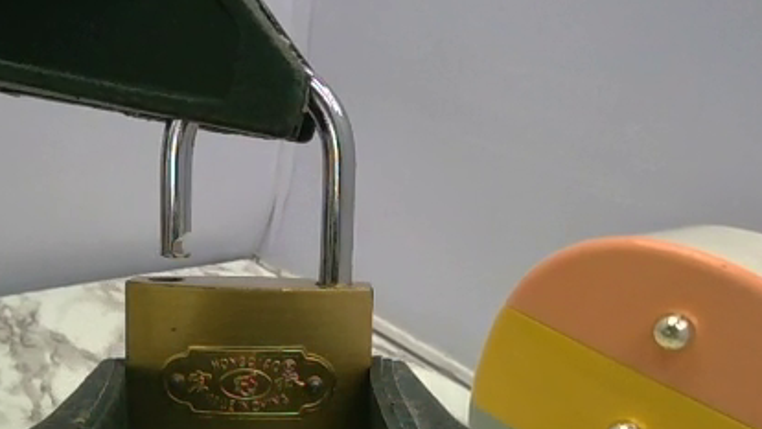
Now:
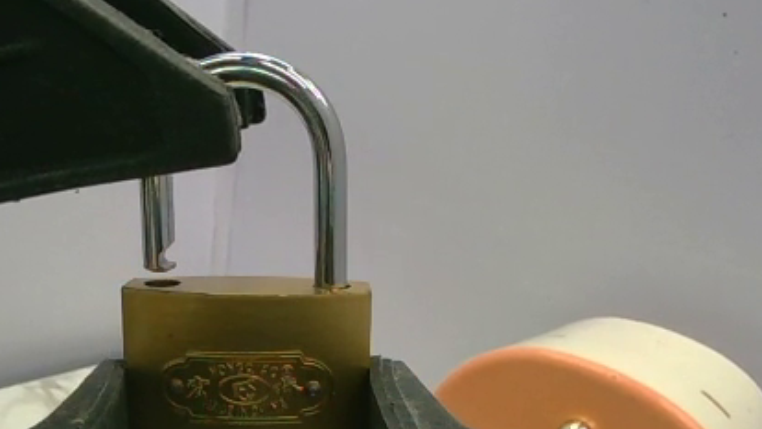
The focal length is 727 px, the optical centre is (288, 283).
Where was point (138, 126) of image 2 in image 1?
moved
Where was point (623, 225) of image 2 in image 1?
[730, 130]
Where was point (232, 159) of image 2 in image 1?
moved
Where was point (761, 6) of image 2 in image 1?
out of view
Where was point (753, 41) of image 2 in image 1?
out of view
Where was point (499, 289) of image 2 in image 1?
[584, 202]
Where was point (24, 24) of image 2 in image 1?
moved
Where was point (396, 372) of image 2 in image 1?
on the gripper
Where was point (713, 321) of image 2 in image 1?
out of view
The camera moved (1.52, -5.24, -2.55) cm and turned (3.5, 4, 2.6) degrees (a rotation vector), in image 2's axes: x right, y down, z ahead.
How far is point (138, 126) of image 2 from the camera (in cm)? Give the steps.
Match in image 1: it moved, so can't triangulate
Depth by eye: about 12.2 cm
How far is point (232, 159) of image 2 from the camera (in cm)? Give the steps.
Match in image 1: it moved, so can't triangulate
Depth by eye: about 12.6 cm
